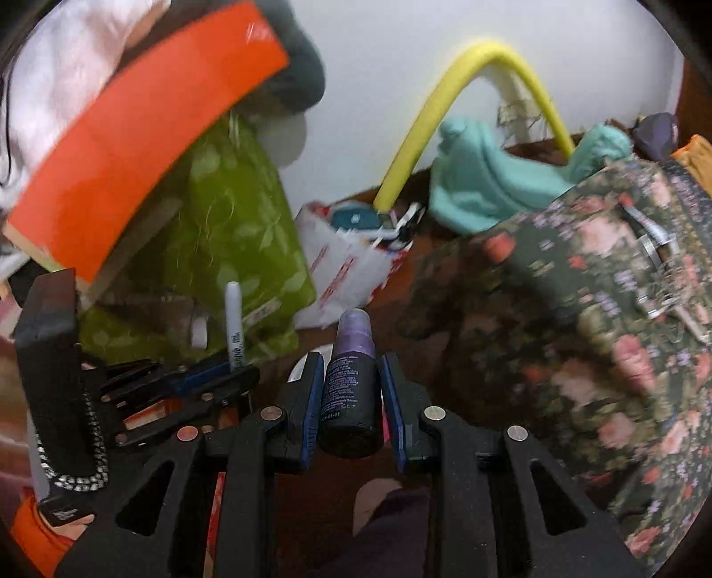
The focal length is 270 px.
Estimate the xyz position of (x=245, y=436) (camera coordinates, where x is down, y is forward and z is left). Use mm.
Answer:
(40, 66, 29)

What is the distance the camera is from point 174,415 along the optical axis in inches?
4.66

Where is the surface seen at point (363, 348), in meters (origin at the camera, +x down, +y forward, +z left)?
(0.025, 0.126, -0.008)

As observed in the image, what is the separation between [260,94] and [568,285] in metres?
0.56

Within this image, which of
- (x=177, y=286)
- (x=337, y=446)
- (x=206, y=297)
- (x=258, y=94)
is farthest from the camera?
(x=258, y=94)

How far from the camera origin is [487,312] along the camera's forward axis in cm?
26.1

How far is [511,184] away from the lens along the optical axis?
583 mm

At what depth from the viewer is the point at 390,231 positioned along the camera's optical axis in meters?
0.78

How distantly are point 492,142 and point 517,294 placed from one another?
525mm

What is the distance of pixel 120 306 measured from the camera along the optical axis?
0.864 feet

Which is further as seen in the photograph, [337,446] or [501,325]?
[501,325]

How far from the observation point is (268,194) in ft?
1.19

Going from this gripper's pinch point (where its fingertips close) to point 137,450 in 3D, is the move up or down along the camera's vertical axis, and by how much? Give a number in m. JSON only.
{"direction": "down", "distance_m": 0.042}

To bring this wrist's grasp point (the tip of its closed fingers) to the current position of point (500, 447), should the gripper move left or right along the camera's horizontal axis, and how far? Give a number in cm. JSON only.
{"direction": "right", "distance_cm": 4.4}

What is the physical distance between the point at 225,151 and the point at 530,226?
0.32 meters

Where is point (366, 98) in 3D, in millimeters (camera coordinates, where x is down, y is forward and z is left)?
(-513, 589, -50)

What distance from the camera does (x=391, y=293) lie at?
76.9 centimetres

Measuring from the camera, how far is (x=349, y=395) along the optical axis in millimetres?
97

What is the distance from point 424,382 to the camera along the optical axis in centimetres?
63.9

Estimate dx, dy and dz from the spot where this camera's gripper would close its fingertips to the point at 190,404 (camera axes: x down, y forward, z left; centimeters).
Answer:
(2.8, 0.3, 9.3)

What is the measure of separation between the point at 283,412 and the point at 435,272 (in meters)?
0.28

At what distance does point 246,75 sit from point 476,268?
28.0 centimetres

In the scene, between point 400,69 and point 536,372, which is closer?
point 536,372

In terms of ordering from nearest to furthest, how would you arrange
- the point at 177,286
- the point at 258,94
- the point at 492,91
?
the point at 177,286 → the point at 258,94 → the point at 492,91

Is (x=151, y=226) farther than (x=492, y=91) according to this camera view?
No

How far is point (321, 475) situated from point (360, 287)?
0.50 m

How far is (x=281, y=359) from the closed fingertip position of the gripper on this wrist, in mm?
669
